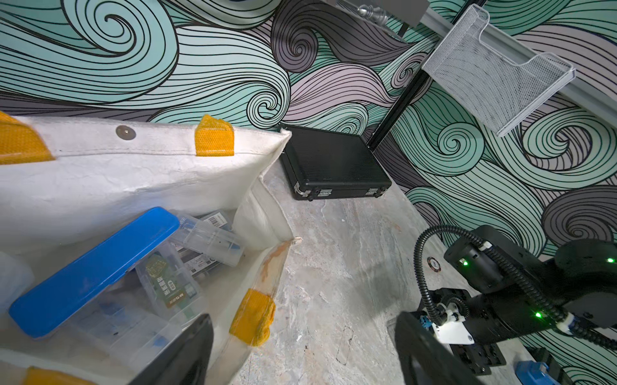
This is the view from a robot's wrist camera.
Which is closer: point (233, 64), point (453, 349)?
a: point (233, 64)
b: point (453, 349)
b
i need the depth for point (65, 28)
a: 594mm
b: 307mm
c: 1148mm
b
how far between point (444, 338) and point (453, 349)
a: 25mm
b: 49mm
b
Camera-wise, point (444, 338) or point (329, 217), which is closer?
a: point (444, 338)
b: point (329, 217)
a
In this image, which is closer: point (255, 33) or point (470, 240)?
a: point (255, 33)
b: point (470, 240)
b
